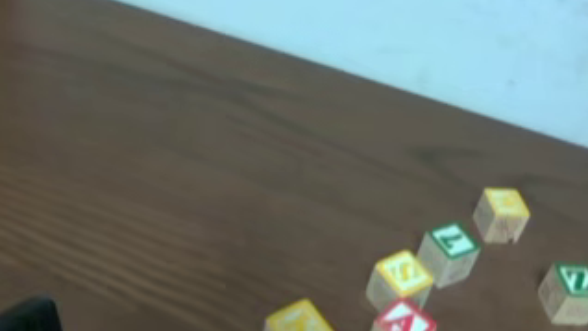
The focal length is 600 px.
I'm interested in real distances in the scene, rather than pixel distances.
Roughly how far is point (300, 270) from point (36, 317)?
1.098ft

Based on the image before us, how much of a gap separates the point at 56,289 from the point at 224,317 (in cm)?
10.3

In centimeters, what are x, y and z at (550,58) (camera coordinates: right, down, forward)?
(25.2, -10.5, 56.4)

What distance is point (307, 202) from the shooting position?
0.48 m

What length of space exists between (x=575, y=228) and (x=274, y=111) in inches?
11.30

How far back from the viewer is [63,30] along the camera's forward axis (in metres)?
0.62

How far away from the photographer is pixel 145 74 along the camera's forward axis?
1.911 feet

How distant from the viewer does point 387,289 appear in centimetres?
38.9

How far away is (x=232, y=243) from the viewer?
43.5cm

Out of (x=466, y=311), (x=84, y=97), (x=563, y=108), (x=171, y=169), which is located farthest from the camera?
(x=563, y=108)

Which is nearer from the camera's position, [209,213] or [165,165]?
[209,213]

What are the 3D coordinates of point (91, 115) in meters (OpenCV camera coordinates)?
(-0.169, -0.043, 0.522)

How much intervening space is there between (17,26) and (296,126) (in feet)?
0.99

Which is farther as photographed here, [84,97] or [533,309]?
[84,97]

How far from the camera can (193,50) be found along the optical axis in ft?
2.06

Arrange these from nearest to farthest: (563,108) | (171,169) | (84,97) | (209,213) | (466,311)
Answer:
(466,311) < (209,213) < (171,169) < (84,97) < (563,108)

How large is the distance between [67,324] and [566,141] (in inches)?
19.31

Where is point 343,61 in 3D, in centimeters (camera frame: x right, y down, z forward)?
(5.4, -11.3, 64.3)

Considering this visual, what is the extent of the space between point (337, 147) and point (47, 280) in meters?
0.26

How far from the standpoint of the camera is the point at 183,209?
45.3cm

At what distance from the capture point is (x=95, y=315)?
37.5 cm

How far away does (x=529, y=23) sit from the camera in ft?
1.81
